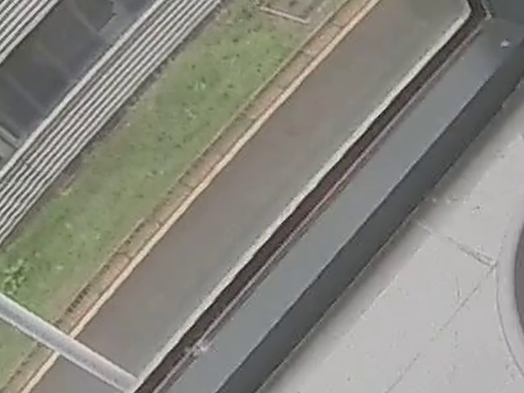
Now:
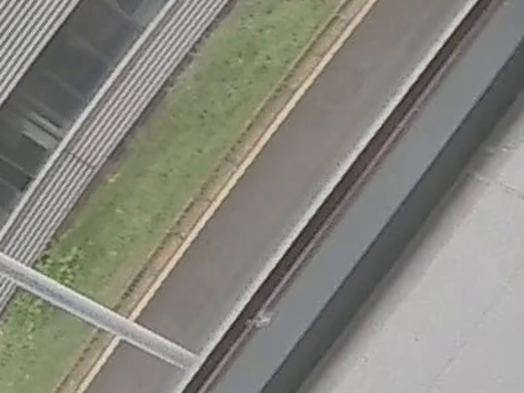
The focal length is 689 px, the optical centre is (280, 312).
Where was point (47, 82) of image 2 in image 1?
[8, 91]
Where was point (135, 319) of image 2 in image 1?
[76, 336]
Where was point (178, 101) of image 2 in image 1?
[134, 124]
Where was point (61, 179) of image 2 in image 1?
[13, 189]
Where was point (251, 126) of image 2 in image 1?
[203, 155]
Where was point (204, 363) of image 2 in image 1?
[141, 385]
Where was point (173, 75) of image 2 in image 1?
[132, 97]
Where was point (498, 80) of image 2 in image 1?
[446, 130]
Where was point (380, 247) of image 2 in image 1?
[318, 283]
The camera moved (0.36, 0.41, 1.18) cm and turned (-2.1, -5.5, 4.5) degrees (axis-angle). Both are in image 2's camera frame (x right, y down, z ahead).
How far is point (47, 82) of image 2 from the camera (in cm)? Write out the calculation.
In image 1: (8, 91)
Lens distortion: too large to triangulate
Depth by eye ~ 50.6 cm
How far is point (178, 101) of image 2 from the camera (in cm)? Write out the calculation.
In image 1: (134, 124)
Lens distortion: too large to triangulate
Depth by eye ~ 57.6 cm
